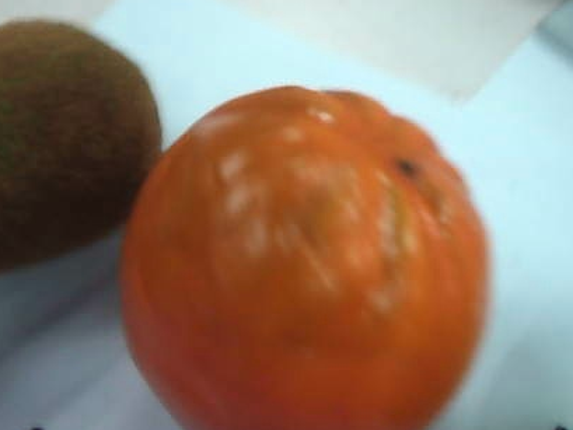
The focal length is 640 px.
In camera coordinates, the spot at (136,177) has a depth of 152 mm.
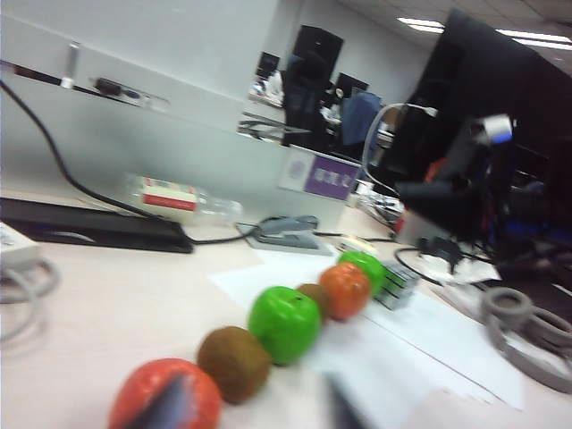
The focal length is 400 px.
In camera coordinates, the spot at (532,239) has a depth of 446 mm.
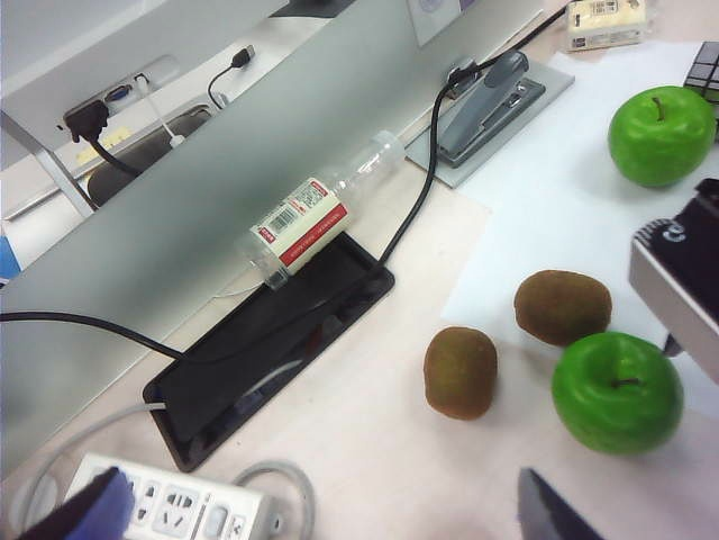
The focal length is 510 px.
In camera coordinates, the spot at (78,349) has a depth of 496 mm.
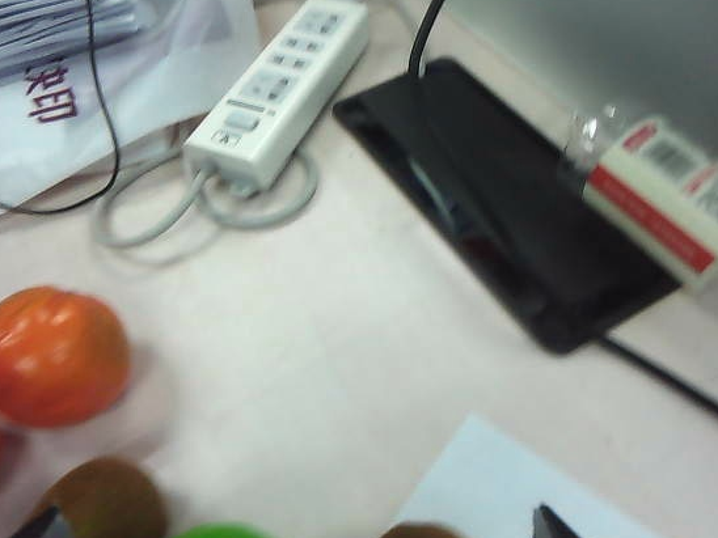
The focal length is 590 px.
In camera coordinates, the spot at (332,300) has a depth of 372 mm.
